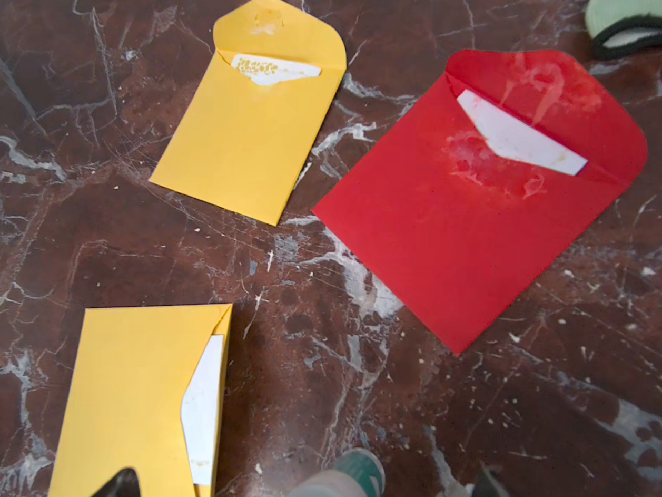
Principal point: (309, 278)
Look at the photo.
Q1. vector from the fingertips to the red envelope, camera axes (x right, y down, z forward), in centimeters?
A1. (8.0, -8.0, 9.0)

